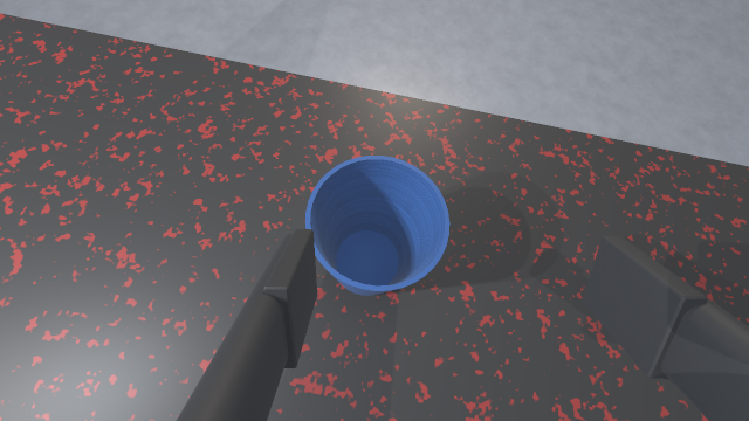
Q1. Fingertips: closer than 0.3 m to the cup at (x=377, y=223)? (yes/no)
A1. yes

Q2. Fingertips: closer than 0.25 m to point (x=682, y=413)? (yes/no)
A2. no

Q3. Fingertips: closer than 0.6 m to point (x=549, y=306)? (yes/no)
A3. yes

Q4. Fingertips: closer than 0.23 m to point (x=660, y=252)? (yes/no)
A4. no

